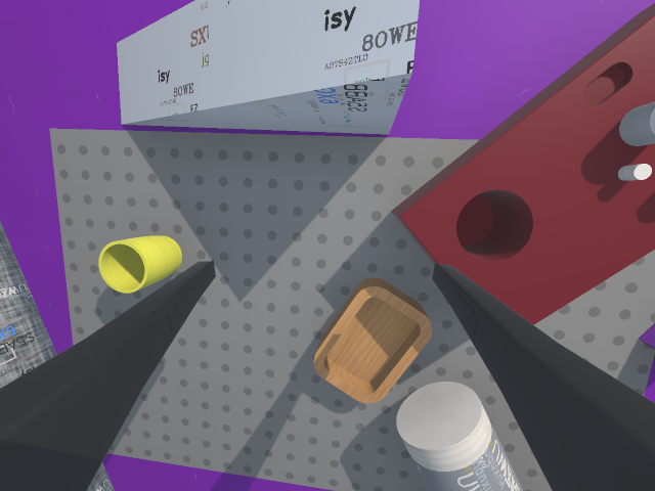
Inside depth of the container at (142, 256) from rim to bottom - 3cm
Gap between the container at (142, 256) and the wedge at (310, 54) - 8cm
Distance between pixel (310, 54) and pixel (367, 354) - 18cm
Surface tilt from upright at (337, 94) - 0°
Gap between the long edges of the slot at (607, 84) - 1cm
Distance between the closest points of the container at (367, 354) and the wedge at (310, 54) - 10cm
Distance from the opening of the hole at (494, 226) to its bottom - 4cm
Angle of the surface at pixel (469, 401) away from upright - 0°
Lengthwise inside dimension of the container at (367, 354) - 6cm
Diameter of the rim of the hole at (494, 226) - 4cm
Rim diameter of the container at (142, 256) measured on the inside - 3cm
